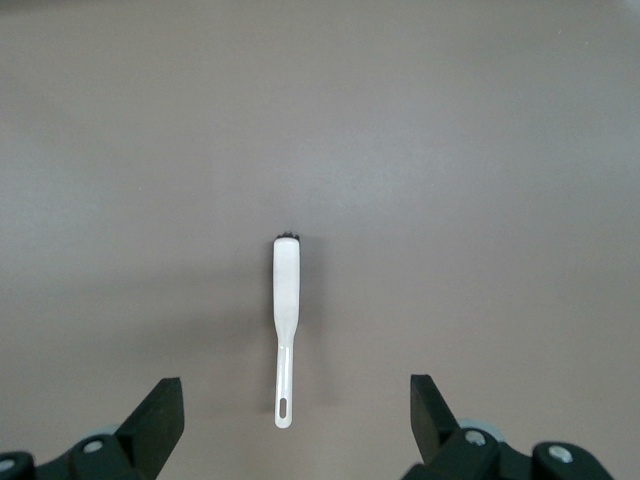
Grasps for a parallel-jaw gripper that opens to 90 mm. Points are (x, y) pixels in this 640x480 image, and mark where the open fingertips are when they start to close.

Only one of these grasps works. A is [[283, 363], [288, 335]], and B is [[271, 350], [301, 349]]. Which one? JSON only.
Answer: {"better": "B", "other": "too_narrow"}

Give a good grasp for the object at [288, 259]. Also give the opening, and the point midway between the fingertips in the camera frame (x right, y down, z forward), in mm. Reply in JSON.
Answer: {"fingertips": [[270, 323], [304, 323]], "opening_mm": 53, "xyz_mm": [-56, 130, 615]}

